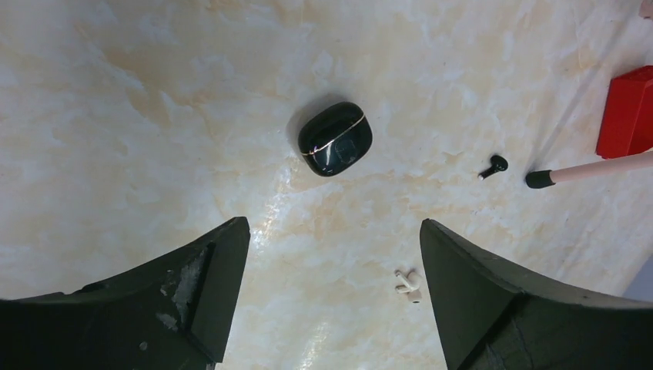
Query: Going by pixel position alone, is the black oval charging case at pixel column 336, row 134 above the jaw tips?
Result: Yes.
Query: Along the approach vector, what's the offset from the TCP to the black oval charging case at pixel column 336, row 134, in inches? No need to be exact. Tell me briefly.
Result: Looks like 4 inches.
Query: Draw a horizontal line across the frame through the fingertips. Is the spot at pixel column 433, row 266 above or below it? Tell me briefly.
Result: The spot at pixel column 433, row 266 appears below the fingertips in the frame.
